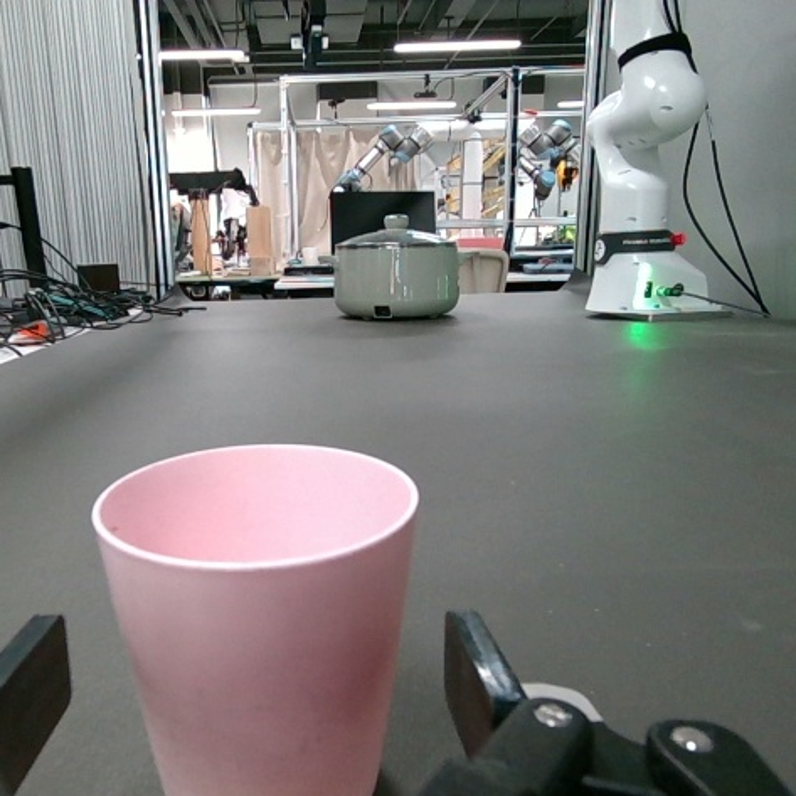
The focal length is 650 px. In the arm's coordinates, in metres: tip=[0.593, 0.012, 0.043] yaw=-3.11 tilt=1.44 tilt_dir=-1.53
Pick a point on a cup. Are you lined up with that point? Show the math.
Cup: pixel (258, 615)
Going straight down, the gripper lands at: (270, 781)
Error right in the image ≈ 0.005 m
Error up in the image ≈ -0.037 m, ignoring height (the point only appears above the landing spot because of the viewpoint)
Image right, in the arm's axes = (cos(yaw), sin(yaw)) = (cos(-3.11), sin(-3.11)) = (-1.000, -0.032)
Image up, in the arm's axes = (-sin(yaw), cos(yaw)) = (0.032, -1.000)
Move = error right × image right + error up × image up = 0.005 × (-1.000, -0.032) + (-0.037) × (0.032, -1.000) = (-0.006, 0.037) m
New position = tip + move = (0.593, 0.012) + (-0.006, 0.037) = (0.587, 0.049) m
Length of the move = √((-0.006)² + 0.037²) = 0.037 m
Lined up (within 0.02 m)? 0.037 ≥ 0.02, so no
